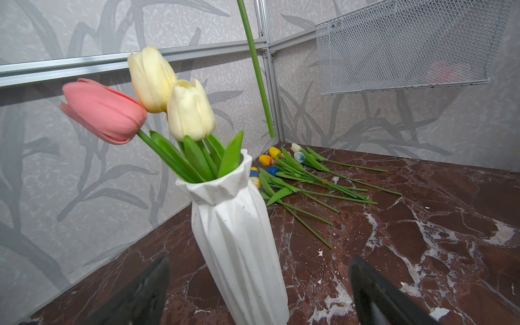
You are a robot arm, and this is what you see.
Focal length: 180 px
(1) Seen from the wrist camera, if the gripper carried a box over to the cream tulip seen at 152,73, which way would the gripper move, right or left?
Solution: left
(2) If the picture loses rows of pixels from its bottom, does the pink artificial tulip seen at 101,109 outlast the white faceted vase seen at 230,218?
Solution: yes
